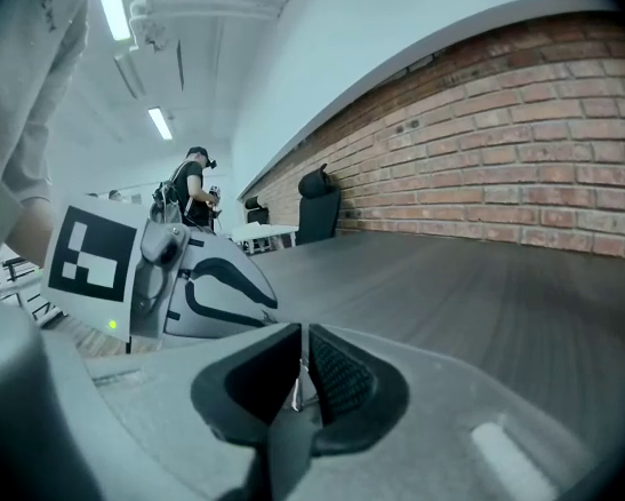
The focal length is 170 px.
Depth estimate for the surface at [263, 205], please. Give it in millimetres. It's 2525mm away.
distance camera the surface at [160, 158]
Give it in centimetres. I'd say 285.8cm.
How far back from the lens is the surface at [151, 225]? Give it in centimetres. It's roughly 10.8cm from the lens.
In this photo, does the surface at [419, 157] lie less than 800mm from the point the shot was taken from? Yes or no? Yes.
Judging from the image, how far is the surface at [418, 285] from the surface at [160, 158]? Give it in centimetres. Looks like 503.7cm.
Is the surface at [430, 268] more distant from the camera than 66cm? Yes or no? No.
